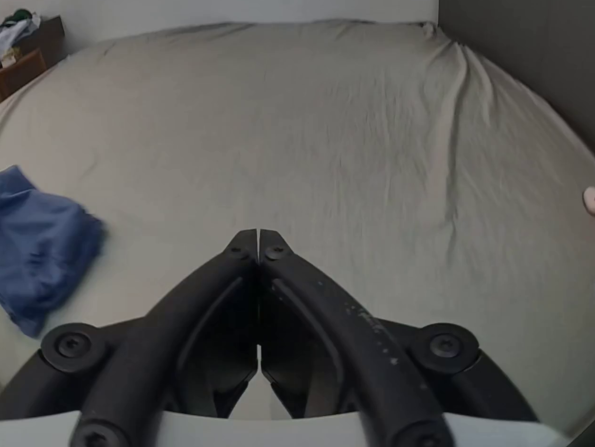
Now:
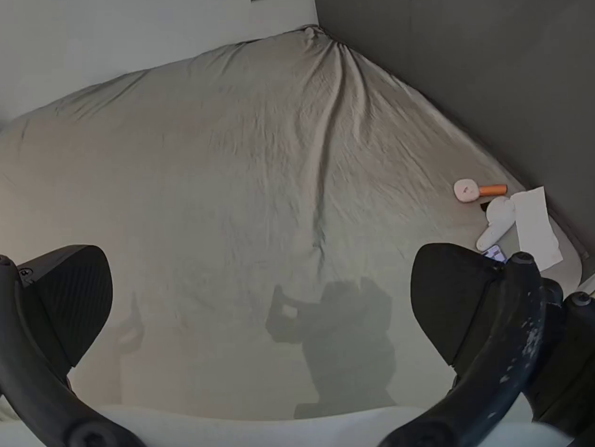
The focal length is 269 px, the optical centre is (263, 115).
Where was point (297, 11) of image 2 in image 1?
[418, 4]
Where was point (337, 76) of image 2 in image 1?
[462, 65]
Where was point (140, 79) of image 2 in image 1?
[244, 29]
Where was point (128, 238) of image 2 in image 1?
[196, 155]
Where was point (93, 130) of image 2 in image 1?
[184, 57]
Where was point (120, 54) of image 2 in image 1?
[229, 1]
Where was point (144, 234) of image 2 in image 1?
[219, 155]
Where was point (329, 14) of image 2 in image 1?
[452, 13]
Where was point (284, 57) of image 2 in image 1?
[403, 40]
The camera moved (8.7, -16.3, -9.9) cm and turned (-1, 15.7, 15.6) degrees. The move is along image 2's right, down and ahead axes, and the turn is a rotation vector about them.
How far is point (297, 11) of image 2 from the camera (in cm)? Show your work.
In image 1: (418, 4)
Lens distortion: too large to triangulate
Estimated depth: about 136.4 cm
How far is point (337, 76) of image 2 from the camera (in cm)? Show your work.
In image 1: (462, 65)
Lens distortion: too large to triangulate
Estimated depth: about 90.9 cm
